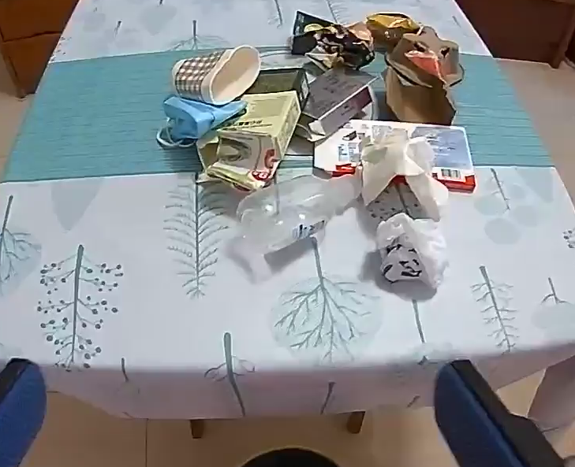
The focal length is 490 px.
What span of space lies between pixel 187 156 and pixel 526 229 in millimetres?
382

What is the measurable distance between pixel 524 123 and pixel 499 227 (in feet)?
0.65

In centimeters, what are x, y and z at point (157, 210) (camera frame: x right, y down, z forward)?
(-13.0, -2.3, 47.4)

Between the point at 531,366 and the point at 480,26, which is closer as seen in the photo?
the point at 531,366

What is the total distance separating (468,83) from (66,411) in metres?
1.03

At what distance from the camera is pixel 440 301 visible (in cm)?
43.4

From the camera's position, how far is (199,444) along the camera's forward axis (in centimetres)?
95.8

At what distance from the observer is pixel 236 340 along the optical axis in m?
0.40

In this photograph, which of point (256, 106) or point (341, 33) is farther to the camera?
point (341, 33)

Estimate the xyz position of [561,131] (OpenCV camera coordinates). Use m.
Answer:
(1.053, -0.382, 1.611)

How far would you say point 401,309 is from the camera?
0.43 metres

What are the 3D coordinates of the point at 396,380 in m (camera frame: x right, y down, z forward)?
(0.103, 0.135, 0.427)

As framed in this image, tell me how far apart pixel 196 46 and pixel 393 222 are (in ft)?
1.34

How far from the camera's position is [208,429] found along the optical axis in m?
0.98

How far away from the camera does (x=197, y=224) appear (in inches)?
18.38

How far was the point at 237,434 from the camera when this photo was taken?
977 millimetres

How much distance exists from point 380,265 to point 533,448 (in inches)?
14.77

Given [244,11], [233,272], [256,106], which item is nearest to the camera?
[233,272]

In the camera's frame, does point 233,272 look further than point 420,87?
No

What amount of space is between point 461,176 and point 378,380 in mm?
238

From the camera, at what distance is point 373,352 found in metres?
0.40

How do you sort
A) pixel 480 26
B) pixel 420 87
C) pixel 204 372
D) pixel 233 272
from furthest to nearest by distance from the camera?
pixel 480 26 > pixel 420 87 > pixel 233 272 > pixel 204 372

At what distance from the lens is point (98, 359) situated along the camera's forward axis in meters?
0.38
